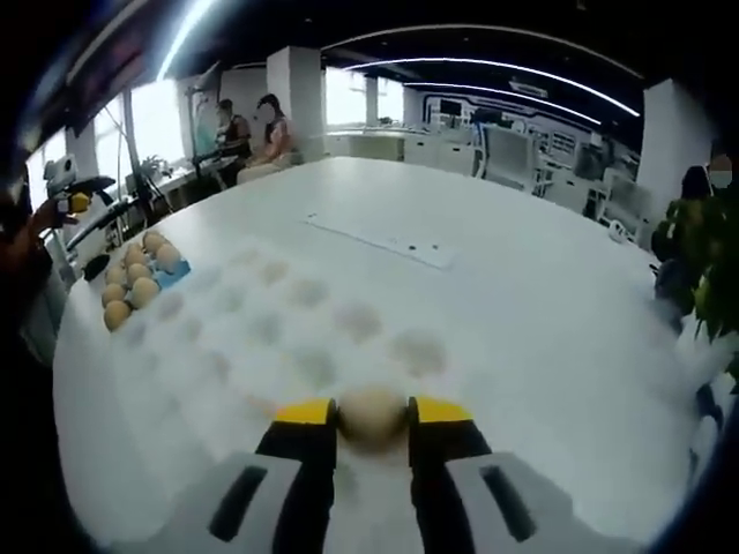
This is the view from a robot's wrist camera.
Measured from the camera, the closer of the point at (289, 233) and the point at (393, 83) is the point at (289, 233).
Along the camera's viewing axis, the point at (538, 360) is 17.3 cm out.
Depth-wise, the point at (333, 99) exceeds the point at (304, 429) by 422.2 cm.
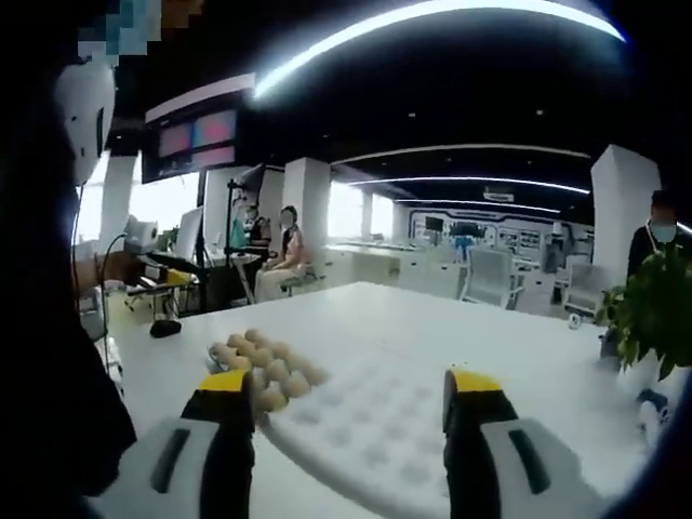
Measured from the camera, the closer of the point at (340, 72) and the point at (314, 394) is the point at (314, 394).
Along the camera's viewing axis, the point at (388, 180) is 538.3 cm out.
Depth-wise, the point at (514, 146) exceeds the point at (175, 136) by 212.1 cm.
